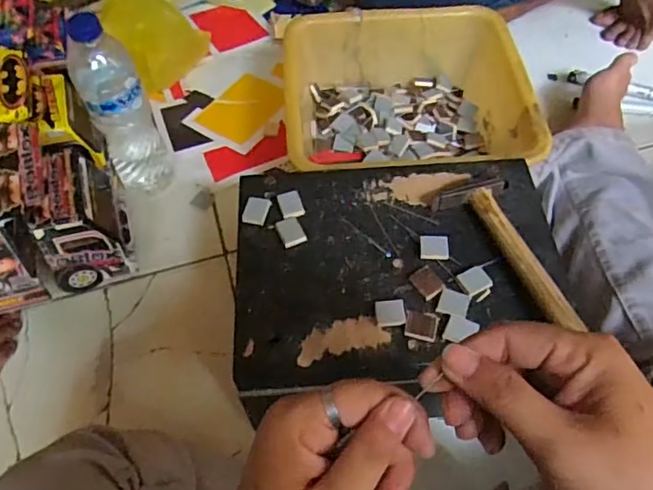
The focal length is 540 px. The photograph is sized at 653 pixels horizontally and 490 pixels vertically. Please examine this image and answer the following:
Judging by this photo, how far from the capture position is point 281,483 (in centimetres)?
22.1

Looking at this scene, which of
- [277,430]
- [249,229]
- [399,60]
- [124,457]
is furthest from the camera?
[399,60]

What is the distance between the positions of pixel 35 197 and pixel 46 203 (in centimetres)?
3.5

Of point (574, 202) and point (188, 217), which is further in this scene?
point (188, 217)

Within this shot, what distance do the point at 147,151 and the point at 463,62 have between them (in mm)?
427

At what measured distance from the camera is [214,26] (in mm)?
877

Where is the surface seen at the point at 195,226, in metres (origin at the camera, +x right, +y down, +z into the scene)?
(-0.159, -0.022, 0.655)

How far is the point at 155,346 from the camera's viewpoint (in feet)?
1.851

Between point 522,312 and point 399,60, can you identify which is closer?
point 522,312

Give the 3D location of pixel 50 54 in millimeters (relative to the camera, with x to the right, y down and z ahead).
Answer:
(-330, -228, 645)

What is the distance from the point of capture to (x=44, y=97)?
1.983ft

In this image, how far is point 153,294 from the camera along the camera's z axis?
0.605 m

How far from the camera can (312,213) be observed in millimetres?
492

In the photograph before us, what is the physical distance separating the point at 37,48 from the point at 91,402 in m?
0.417

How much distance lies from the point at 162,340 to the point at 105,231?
0.417ft

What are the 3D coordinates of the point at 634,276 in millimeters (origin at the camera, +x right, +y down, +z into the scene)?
(275, 28, 481)

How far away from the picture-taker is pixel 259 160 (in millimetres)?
704

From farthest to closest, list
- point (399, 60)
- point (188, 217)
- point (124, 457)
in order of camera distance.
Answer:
1. point (399, 60)
2. point (188, 217)
3. point (124, 457)

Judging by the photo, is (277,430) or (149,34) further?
(149,34)

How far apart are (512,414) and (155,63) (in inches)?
27.82

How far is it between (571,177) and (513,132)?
86mm

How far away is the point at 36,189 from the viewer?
1.600ft

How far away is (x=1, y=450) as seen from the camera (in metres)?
0.511
